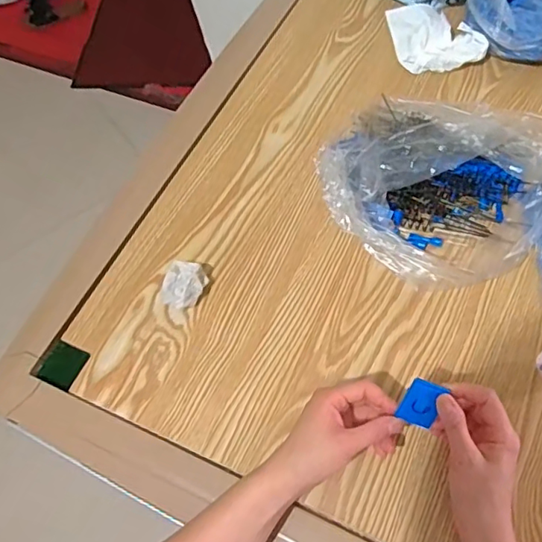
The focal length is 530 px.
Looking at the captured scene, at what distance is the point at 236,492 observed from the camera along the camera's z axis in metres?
0.445

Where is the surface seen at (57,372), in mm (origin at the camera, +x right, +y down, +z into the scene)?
(-216, 106, 595)

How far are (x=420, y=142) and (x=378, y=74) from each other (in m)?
0.174

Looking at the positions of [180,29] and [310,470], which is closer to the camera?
[310,470]

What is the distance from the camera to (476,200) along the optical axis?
1.883 feet

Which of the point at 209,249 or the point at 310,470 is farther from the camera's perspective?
the point at 209,249

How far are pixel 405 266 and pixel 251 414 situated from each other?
215 millimetres

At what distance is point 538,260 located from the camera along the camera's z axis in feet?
1.719

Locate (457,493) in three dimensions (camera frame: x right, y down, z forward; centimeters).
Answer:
(15.0, 17.8, 40.2)

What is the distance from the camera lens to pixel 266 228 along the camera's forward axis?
62.1 cm

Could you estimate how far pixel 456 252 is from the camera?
1.832ft

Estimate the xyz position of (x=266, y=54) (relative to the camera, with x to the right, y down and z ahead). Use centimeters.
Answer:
(-0.1, -30.3, 75.9)

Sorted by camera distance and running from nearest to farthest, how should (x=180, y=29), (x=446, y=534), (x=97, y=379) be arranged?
(x=446, y=534) → (x=97, y=379) → (x=180, y=29)

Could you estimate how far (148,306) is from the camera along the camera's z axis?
60.4cm

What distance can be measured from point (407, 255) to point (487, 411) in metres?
0.183

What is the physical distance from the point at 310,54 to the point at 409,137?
0.804 feet

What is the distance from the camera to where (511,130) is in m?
0.570

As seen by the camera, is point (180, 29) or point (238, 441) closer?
point (238, 441)

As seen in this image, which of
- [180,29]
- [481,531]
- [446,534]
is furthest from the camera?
[180,29]

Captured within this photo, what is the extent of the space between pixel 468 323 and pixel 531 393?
3.61 inches

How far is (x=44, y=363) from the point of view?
0.613m

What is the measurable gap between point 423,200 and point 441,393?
0.242 m

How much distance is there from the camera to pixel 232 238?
0.623 meters
